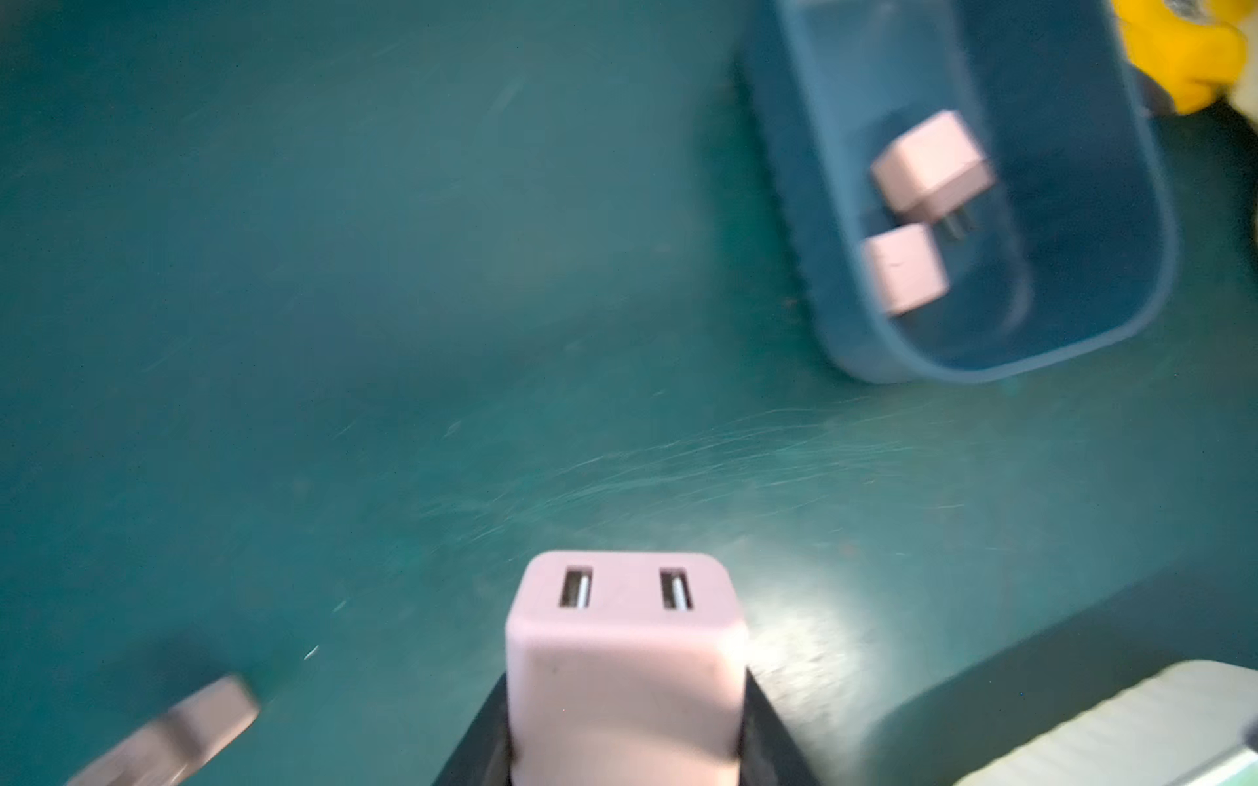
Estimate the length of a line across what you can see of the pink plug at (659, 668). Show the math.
Real span: about 4.0 cm
Edges: (506, 668), (745, 668)
Span in pixels = 745 - 506 = 239 px
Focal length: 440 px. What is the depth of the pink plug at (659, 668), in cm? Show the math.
Distance = focal length * real span / span in pixels = 440 * 4.0 / 239 = 7.4 cm
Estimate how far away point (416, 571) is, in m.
0.225
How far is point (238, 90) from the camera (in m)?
0.226
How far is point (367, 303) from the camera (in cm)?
22.7
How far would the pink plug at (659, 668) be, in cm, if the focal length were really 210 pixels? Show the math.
Distance = focal length * real span / span in pixels = 210 * 4.0 / 239 = 3.5 cm
